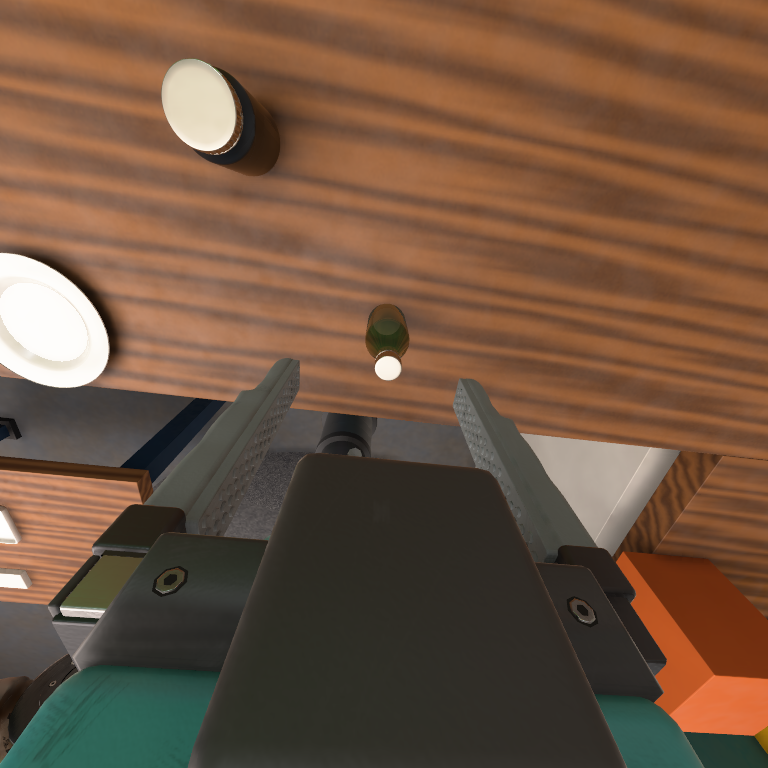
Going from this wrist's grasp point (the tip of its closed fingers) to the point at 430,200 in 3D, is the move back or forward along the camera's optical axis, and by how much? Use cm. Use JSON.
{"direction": "forward", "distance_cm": 25.1}

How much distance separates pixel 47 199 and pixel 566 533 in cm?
64.8

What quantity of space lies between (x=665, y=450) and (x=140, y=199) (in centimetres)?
109.7

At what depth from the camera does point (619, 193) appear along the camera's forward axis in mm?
417

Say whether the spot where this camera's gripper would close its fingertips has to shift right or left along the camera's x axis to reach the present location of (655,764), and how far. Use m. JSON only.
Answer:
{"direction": "right", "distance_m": 0.035}

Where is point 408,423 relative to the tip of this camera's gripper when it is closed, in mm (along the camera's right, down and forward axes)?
(136, 216, 1602)

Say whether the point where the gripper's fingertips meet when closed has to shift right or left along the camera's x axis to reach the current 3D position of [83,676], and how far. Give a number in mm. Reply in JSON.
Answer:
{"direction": "left", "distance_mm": 34}

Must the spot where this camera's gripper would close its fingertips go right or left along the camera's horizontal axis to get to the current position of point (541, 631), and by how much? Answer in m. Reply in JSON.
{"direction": "right", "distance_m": 0.017}

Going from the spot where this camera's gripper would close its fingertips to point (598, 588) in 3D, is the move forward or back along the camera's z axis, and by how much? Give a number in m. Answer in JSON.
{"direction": "back", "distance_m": 0.110}

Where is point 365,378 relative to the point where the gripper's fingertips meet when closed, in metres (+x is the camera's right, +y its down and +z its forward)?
(-0.027, -0.009, 0.361)

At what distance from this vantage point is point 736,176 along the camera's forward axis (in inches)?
16.09

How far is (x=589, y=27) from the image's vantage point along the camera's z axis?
0.349 m

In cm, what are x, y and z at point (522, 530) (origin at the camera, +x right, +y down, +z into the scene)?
(3.8, 4.0, 8.9)

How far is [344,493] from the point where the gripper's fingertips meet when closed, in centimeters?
12.7

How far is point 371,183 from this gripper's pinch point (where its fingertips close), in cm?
35.1

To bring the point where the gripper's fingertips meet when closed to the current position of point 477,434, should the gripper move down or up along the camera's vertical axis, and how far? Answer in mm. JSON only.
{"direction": "down", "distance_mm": 21}

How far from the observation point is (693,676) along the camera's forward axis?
0.544m

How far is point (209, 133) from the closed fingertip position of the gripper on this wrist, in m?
0.299

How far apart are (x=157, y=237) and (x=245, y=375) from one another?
0.220 metres

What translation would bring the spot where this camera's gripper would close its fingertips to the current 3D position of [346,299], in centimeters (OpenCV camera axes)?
(-5.2, -12.3, 30.6)
